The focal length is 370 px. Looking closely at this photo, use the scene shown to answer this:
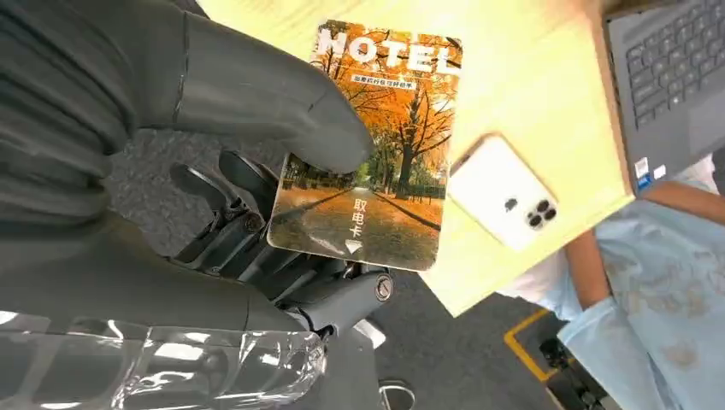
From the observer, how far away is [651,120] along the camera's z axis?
422 millimetres

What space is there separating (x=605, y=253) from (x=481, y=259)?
433mm

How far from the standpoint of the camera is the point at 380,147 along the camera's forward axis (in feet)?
0.400

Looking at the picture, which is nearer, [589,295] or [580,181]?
[580,181]

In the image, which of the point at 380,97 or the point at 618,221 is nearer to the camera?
the point at 380,97

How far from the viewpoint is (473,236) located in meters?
0.462

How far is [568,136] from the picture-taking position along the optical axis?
1.394 ft

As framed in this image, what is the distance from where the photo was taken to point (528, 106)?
1.297ft

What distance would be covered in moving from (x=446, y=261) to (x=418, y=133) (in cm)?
37.4

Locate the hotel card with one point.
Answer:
(377, 145)

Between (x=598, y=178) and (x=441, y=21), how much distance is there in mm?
297

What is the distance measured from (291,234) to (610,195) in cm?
50.9

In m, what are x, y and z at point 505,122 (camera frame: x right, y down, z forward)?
(0.154, -0.092, 0.399)

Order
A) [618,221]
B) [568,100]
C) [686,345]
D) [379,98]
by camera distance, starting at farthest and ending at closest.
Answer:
1. [618,221]
2. [686,345]
3. [568,100]
4. [379,98]

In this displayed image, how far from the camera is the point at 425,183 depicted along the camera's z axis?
12.0cm

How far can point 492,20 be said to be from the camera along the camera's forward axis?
1.123 feet

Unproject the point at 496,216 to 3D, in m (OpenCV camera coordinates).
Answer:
(0.160, 0.011, 0.445)

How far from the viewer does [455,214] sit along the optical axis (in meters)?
0.440
